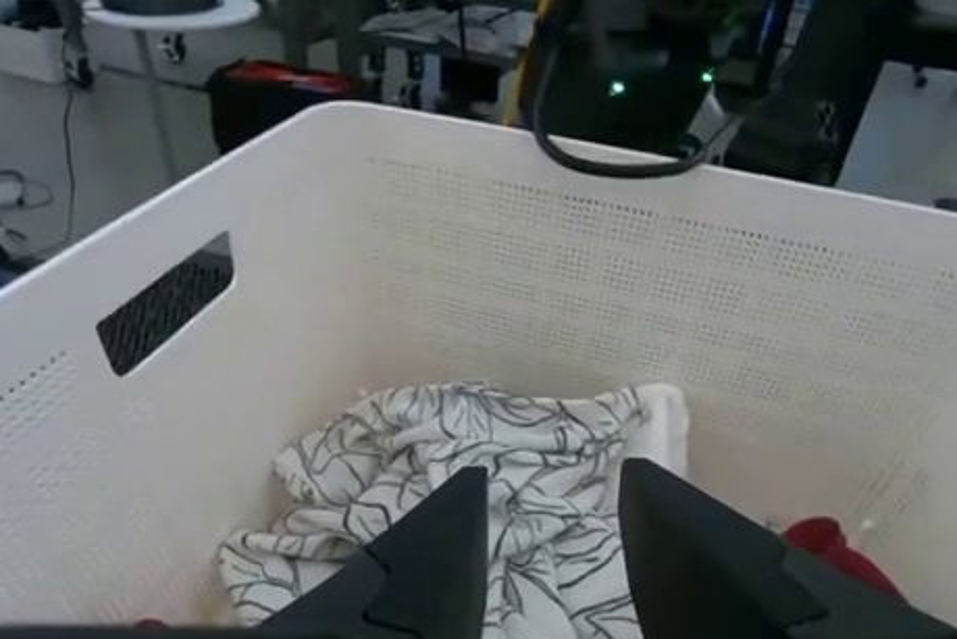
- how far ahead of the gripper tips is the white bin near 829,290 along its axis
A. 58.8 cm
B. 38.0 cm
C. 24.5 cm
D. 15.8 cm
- C. 24.5 cm
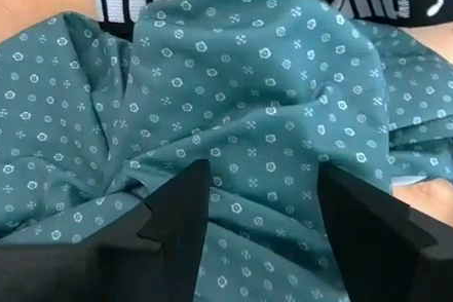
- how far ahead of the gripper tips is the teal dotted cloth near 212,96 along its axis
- 0.9 cm
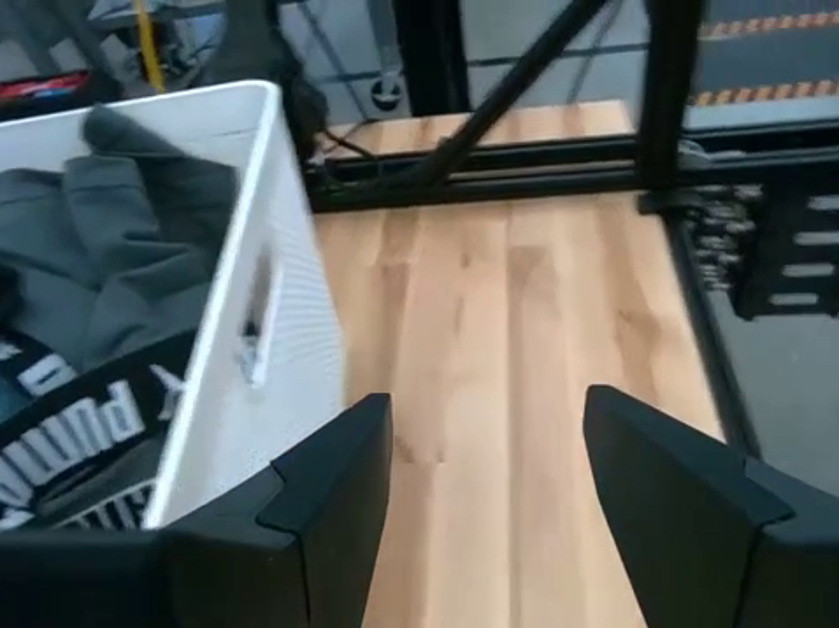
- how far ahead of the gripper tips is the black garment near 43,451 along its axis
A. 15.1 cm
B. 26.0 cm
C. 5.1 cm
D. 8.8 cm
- A. 15.1 cm
